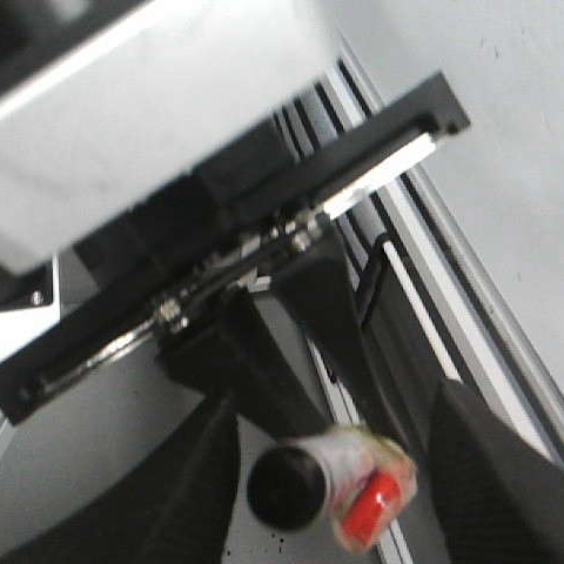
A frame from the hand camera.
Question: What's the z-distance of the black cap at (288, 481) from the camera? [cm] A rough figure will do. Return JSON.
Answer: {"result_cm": 11}

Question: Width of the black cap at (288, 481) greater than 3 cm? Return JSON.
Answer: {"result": false}

